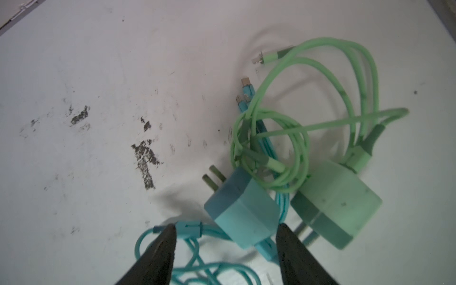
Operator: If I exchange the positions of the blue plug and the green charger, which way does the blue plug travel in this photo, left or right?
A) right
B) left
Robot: A) right
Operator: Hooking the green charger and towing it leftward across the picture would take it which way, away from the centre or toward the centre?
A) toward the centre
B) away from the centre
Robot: A) toward the centre
